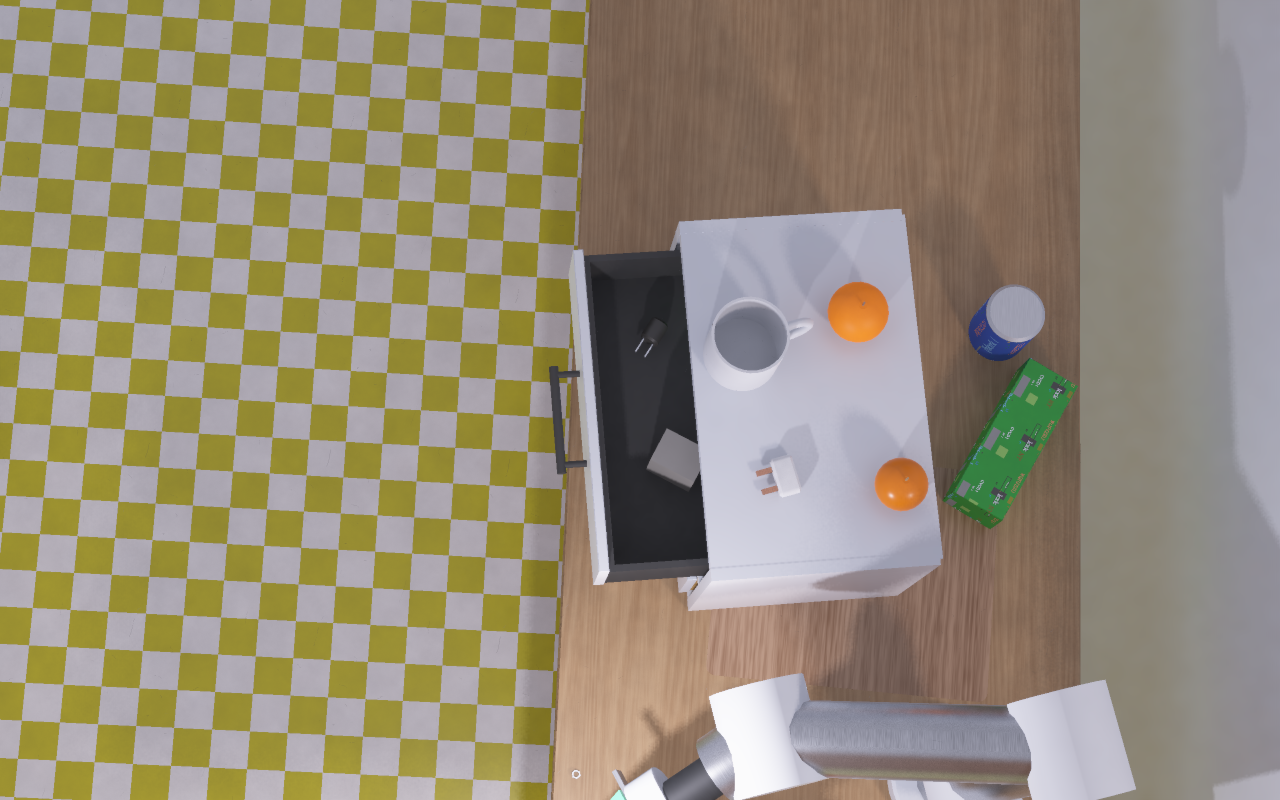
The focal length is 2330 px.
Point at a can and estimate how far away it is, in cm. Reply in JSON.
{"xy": [1006, 322], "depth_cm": 287.5}
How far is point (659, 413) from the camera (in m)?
2.782
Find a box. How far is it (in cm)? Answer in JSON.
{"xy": [1010, 443], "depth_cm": 288.5}
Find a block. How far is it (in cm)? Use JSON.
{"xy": [676, 460], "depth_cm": 270.5}
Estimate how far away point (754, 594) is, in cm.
277.0
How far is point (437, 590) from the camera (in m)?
3.512
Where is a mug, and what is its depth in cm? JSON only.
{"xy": [749, 342], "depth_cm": 267.8}
